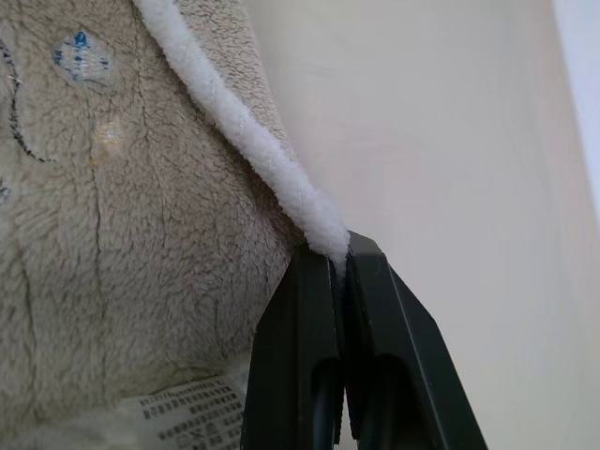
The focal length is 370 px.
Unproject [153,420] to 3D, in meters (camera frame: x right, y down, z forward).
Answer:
(-0.028, 0.039, 0.072)

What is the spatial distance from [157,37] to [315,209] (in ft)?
0.171

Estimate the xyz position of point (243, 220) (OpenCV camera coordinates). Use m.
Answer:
(-0.012, -0.001, 0.088)

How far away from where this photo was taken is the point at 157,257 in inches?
3.16

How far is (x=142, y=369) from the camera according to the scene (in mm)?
77

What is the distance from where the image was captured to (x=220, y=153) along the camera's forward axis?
0.086 meters

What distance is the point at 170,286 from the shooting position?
0.267ft

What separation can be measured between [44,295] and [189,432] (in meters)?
0.038

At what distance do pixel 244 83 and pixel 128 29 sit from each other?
1.10 inches

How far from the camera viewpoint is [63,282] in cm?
7.1

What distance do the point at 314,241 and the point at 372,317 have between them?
0.068 ft

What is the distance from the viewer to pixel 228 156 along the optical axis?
3.41 inches

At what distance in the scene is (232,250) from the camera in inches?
3.45

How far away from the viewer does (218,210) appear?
0.086 meters

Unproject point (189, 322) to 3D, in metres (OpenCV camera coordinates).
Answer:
(-0.024, 0.022, 0.083)

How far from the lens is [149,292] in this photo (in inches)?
3.12

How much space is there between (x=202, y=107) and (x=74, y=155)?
0.094ft
